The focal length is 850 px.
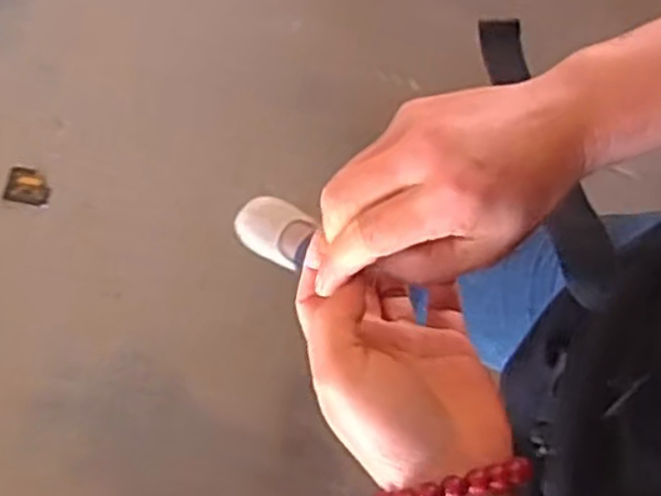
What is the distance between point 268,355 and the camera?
138.9cm

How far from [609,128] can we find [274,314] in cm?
109.5

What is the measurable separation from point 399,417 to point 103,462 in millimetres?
1141

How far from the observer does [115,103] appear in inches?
58.93

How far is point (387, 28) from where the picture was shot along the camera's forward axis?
1558 mm

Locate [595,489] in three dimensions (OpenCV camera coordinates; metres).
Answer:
(0.094, 0.085, 0.313)

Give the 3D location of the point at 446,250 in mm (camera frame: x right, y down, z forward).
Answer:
(49, 0, 365)

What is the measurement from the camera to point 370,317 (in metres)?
0.407

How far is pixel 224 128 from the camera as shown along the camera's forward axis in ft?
4.975

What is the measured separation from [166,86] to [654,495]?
1.361 metres

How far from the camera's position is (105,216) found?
4.752 feet

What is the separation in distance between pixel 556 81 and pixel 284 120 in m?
1.176

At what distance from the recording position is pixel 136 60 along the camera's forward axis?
1520 millimetres

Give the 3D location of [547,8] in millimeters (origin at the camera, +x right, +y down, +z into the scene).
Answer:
(402, -448, 1571)

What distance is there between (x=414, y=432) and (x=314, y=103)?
124.1 centimetres

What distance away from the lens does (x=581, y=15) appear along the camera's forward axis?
1.560 meters

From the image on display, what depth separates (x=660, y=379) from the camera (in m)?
0.295
